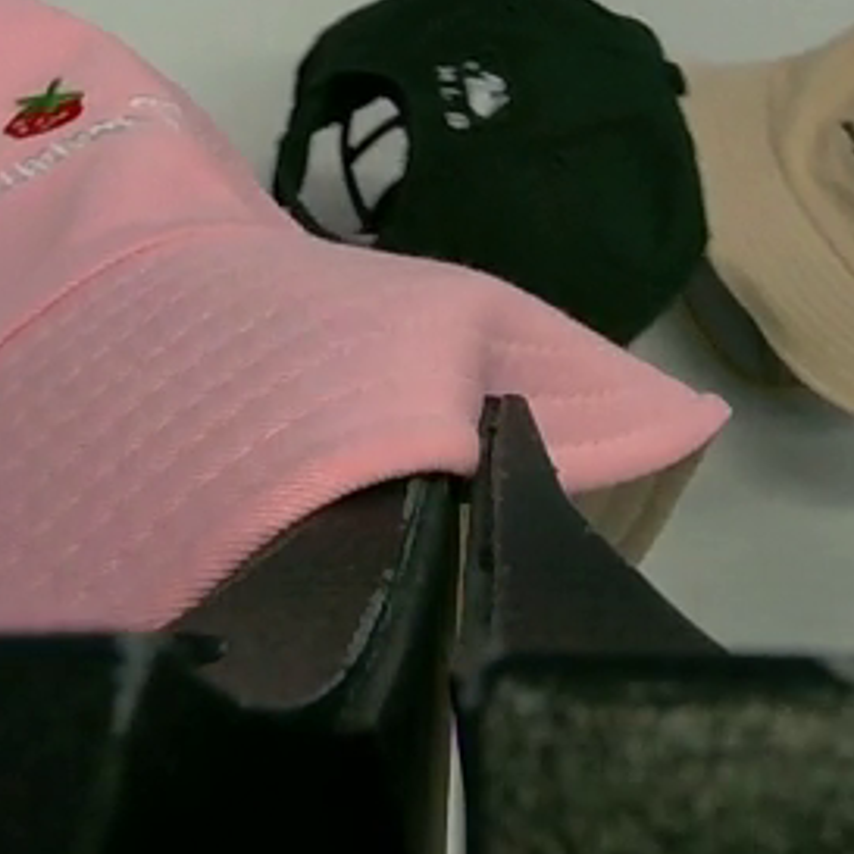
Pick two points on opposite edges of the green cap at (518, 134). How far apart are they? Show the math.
Real size: about 16.4 cm
Endpoints: (308, 58), (702, 202)
Size in the image = sqrt((702 - 308)^2 + (202 - 58)^2) = 419 px
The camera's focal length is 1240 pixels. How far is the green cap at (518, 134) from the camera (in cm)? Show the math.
Distance = focal length * real size / size in the image = 1240 * 16.4 / 419 = 48.5 cm
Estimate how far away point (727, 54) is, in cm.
92.9
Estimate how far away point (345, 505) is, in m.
0.10
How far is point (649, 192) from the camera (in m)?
0.46
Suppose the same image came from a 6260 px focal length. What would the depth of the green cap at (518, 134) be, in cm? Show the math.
Distance = focal length * real size / size in the image = 6260 * 16.4 / 419 = 245.0 cm
